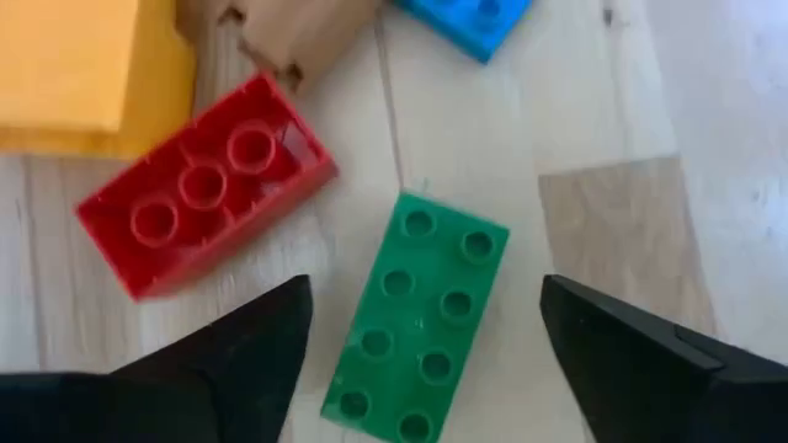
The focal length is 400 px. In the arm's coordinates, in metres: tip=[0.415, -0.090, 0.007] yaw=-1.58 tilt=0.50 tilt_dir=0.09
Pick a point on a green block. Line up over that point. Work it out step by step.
Green block: at (422, 303)
Where the gripper would land: (433, 295)
Gap right in the picture ≈ -0.003 m
Gap up in the picture ≈ -0.002 m
Picture right, in the arm's axes = (cos(yaw), sin(yaw)) = (cos(-1.58), sin(-1.58)) = (-0.009, -1.000)
Picture up, in the arm's axes = (-sin(yaw), cos(yaw)) = (1.000, -0.009)
Move = gap right × picture right + gap up × picture up = -0.003 × (-0.009, -1.000) + (-0.002) × (1.000, -0.009) = (-0.002, 0.003) m
Goal = tip + move = (0.415, -0.090) + (-0.002, 0.003) = (0.413, -0.087) m
Length of the move = √((-0.002)² + 0.003²) = 0.004 m
Already lined up (within 0.02 m)? 0.004 < 0.02, so yes
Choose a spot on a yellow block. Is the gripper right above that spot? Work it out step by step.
Yellow block: at (96, 55)
Where the gripper would land: (433, 295)
Gap right in the picture ≈ -0.085 m
Gap up in the picture ≈ 0.059 m
Picture right, in the arm's axes = (cos(yaw), sin(yaw)) = (cos(-1.58), sin(-1.58)) = (-0.009, -1.000)
Picture up, in the arm's axes = (-sin(yaw), cos(yaw)) = (1.000, -0.009)
Move = gap right × picture right + gap up × picture up = -0.085 × (-0.009, -1.000) + 0.059 × (1.000, -0.009) = (0.060, 0.084) m
Goal = tip + move = (0.415, -0.090) + (0.060, 0.084) = (0.475, -0.006) m
Length of the move = √(0.060² + 0.084²) = 0.103 m
Lined up (within 0.02 m)? 0.103 ≥ 0.02, so no
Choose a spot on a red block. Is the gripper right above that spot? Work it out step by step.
Red block: at (244, 164)
Where the gripper would land: (433, 295)
Gap right in the picture ≈ -0.050 m
Gap up in the picture ≈ 0.035 m
Picture right, in the arm's axes = (cos(yaw), sin(yaw)) = (cos(-1.58), sin(-1.58)) = (-0.009, -1.000)
Picture up, in the arm's axes = (-sin(yaw), cos(yaw)) = (1.000, -0.009)
Move = gap right × picture right + gap up × picture up = -0.050 × (-0.009, -1.000) + 0.035 × (1.000, -0.009) = (0.035, 0.050) m
Goal = tip + move = (0.415, -0.090) + (0.035, 0.050) = (0.450, -0.040) m
Length of the move = √(0.035² + 0.050²) = 0.061 m
Lined up (within 0.02 m)? 0.061 ≥ 0.02, so no
